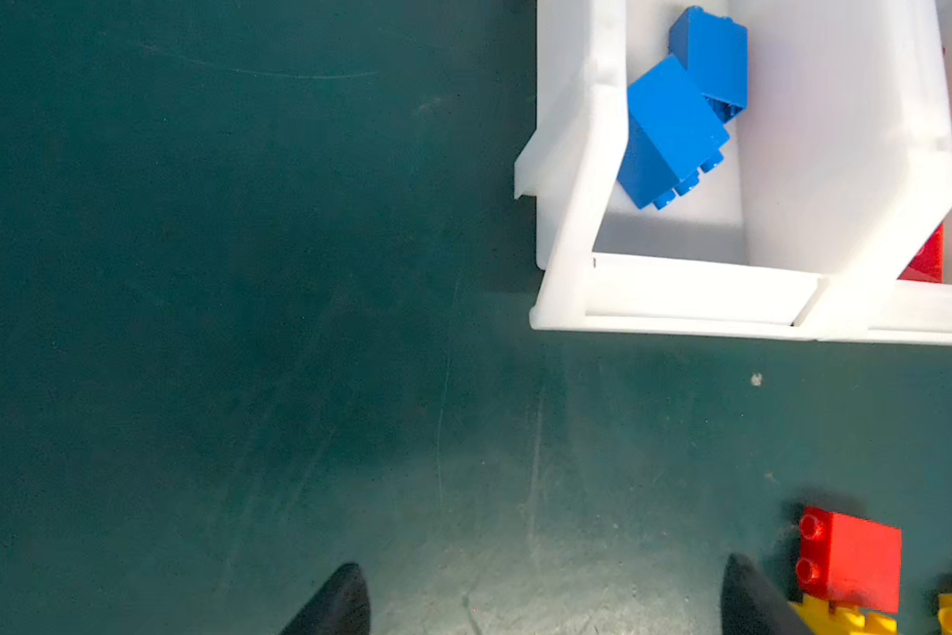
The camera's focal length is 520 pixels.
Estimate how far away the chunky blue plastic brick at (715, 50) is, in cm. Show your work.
True size ≈ 4.3 cm
Endpoints: (686, 10), (747, 94)
Apparent size = √((747 − 686)² + (94 − 10)²) = 104 px
Depth = focal length × true size / apparent size = 520 × 4.3 / 104 = 21.5 cm
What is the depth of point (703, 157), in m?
0.196
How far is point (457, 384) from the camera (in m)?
0.185
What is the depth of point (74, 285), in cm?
15.5
